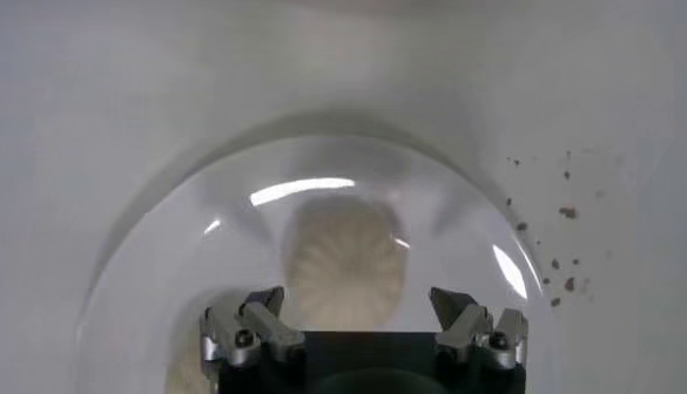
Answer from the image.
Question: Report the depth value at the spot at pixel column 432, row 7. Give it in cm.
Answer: 29.1 cm

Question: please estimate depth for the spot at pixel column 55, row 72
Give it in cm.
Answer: 25.4 cm

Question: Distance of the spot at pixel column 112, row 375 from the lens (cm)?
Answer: 23.4 cm

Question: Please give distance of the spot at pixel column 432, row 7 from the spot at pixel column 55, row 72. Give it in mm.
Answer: 268 mm

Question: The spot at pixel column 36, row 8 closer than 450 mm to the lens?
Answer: Yes

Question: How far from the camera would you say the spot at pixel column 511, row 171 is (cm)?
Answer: 29.6 cm

